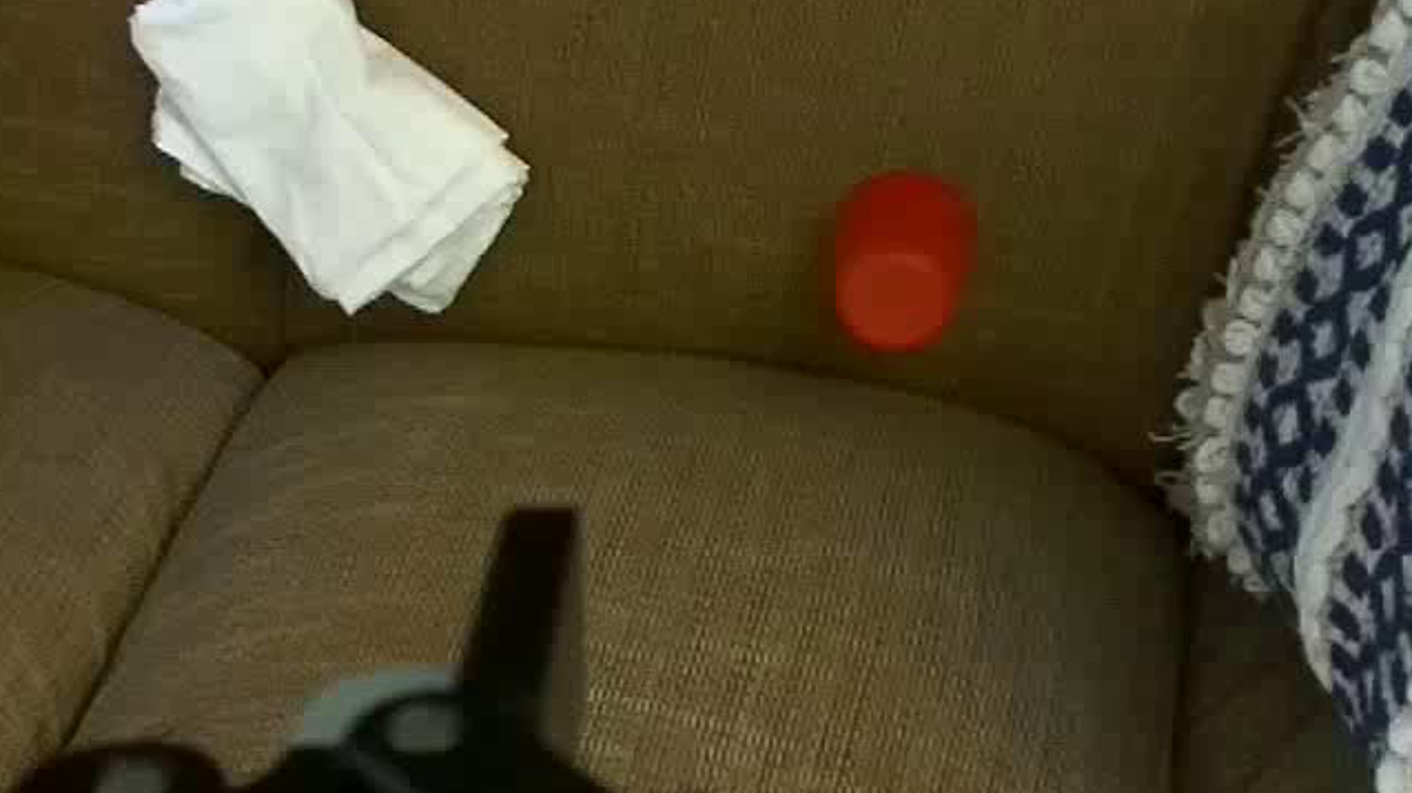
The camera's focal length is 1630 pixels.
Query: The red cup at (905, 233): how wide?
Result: 2.5 in wide.
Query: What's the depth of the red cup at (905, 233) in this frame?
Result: That's 31.2 in.
